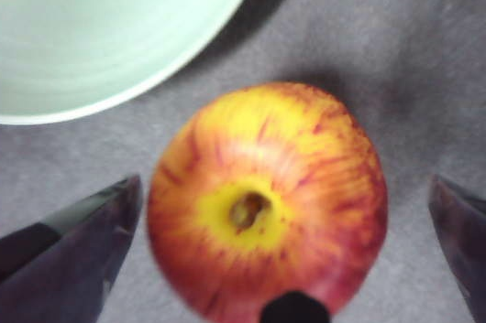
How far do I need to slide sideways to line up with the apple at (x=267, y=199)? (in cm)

Left 0.6 cm.

